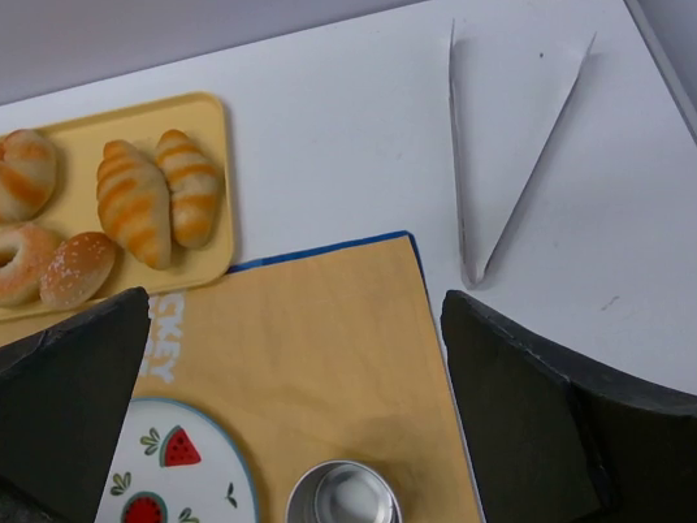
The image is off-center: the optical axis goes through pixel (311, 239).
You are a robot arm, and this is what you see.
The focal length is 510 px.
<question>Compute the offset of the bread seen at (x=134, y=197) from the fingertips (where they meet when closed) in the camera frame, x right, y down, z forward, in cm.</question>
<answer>[-15.5, -5.7, 31.4]</answer>
